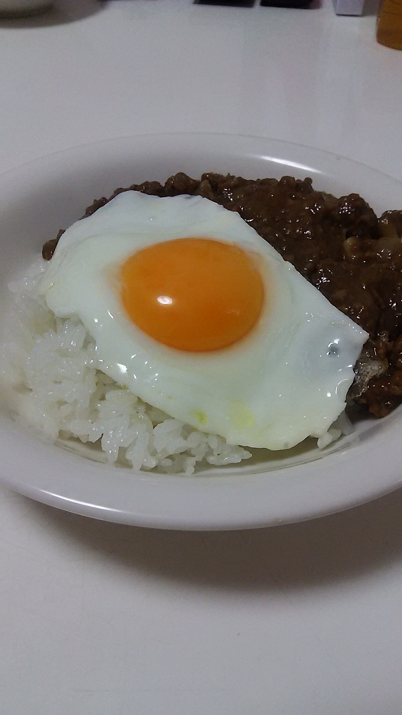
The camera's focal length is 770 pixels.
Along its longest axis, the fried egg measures 0.103 meters.
